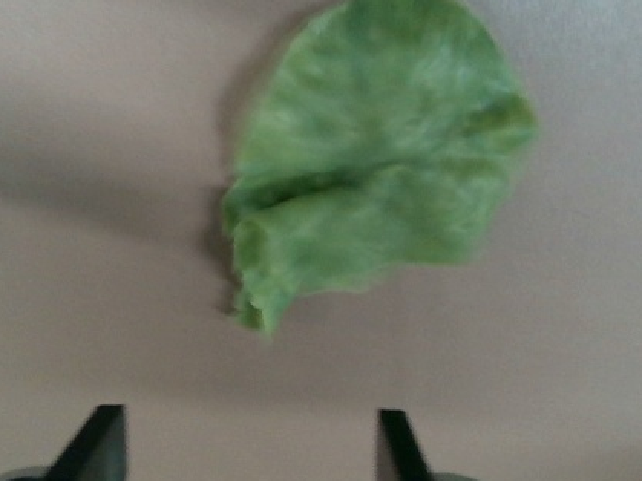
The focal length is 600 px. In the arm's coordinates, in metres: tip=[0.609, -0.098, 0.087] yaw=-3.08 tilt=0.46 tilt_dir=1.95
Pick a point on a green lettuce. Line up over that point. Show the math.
Green lettuce: pixel (386, 132)
Going straight down, the gripper lands at: (225, 266)
Gap right in the image: about 0.064 m
Gap up in the image: about 0.056 m
Image right, in the arm's axes = (cos(yaw), sin(yaw)) = (cos(-3.08), sin(-3.08)) = (-0.998, -0.062)
Image up, in the arm's axes = (-sin(yaw), cos(yaw)) = (0.062, -0.998)
Move = gap right * image right + gap up * image up = 0.064 * (-0.998, -0.062) + 0.056 * (0.062, -0.998) = (-0.060, -0.060) m
Goal = tip + move = (0.609, -0.098) + (-0.060, -0.060) = (0.549, -0.158) m
Length of the move = sqrt((-0.060)^2 + (-0.060)^2) = 0.085 m
Lined up before the move (within 0.02 m)? 0.085 >= 0.02, so no
